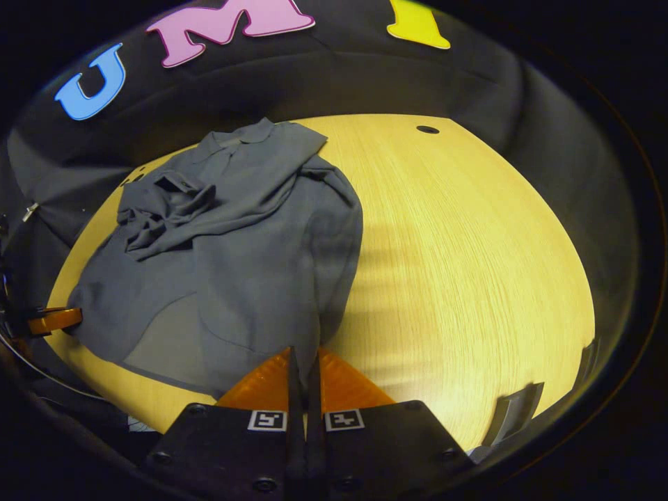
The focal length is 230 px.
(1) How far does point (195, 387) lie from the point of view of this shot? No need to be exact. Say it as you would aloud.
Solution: thirteen centimetres
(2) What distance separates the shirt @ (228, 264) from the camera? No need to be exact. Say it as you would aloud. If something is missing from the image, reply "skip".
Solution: twenty-two centimetres
